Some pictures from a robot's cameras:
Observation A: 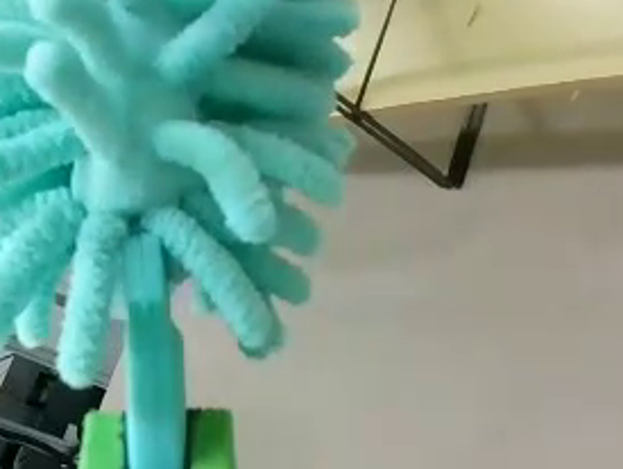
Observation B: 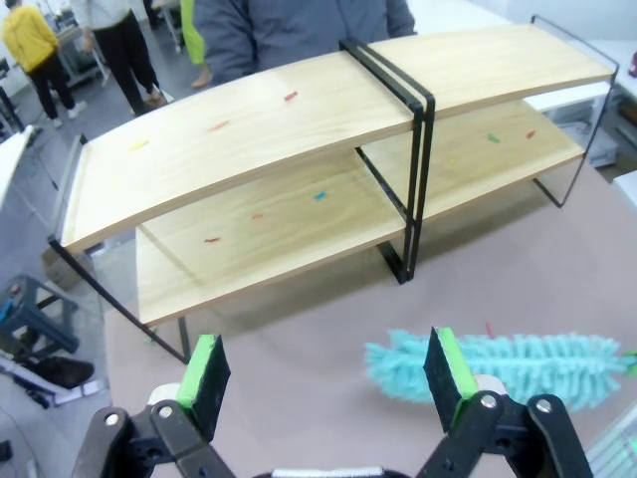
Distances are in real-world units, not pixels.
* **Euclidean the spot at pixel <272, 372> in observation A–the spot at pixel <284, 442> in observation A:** 9.8 cm
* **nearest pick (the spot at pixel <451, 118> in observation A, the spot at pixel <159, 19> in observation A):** The spot at pixel <159, 19> in observation A
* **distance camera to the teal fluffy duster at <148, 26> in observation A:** 11.3 cm
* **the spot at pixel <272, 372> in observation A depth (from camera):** 98.9 cm
